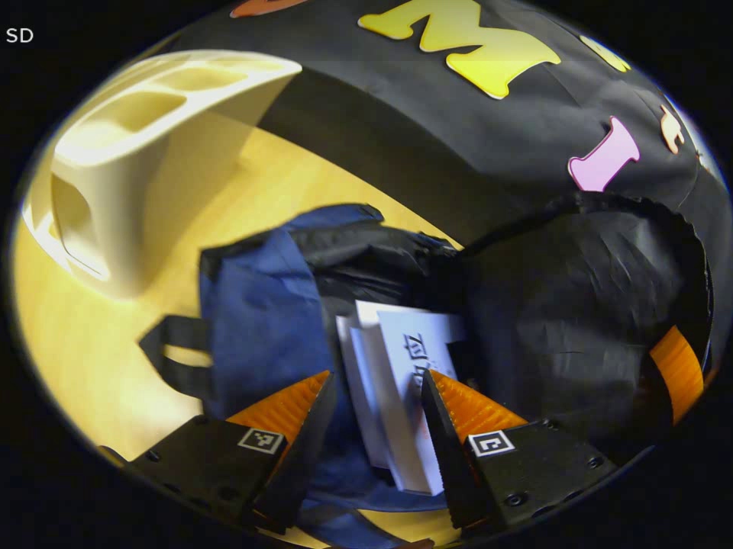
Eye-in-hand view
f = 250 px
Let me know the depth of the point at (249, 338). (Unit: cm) 14.7cm
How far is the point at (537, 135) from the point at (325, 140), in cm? 42.7cm
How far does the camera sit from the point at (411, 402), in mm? 127mm
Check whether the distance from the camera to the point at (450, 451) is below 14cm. yep
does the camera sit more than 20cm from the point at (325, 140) yep
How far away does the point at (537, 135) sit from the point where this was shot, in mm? 308mm
